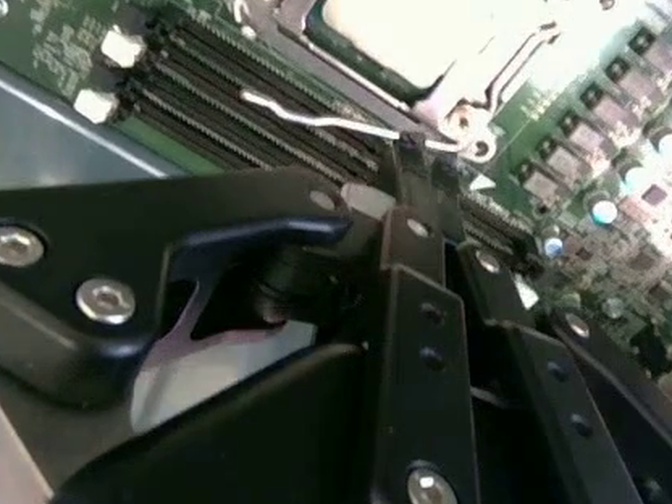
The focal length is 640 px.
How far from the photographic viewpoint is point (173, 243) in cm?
8.7

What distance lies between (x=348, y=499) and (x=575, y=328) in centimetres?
6.6

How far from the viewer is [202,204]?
9.7 cm

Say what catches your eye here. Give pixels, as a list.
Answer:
- wire lever (336, 121)

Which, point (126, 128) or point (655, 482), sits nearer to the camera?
point (655, 482)

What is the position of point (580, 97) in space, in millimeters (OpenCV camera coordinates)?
(75, -47, 191)

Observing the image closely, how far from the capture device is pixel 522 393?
0.088 meters

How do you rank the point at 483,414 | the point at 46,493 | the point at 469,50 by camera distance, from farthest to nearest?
the point at 469,50 > the point at 483,414 > the point at 46,493

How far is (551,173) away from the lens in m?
0.204

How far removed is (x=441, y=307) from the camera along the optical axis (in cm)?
9.5

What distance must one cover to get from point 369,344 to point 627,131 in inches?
5.78

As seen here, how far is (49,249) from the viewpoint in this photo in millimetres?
77

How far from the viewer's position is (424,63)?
0.181 m

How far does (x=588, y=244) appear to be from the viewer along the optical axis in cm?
22.0

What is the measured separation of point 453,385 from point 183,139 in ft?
0.492

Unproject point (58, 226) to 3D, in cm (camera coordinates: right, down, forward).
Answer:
(-3.4, -0.3, 8.0)

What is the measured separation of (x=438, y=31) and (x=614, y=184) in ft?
0.262

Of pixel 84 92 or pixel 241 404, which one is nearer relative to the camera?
pixel 241 404
